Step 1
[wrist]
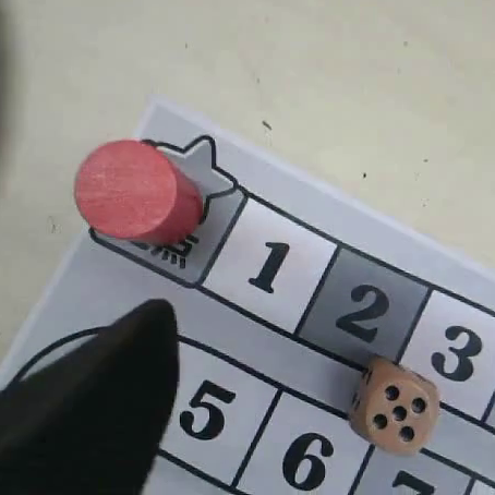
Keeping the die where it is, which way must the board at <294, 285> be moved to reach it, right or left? Right
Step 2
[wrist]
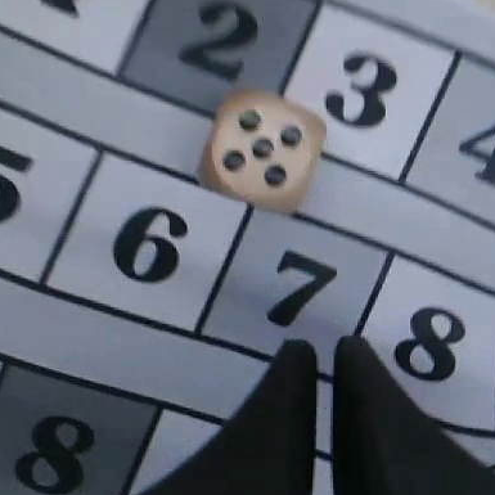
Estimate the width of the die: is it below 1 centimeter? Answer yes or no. No
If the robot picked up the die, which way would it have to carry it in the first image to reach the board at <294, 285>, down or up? Up
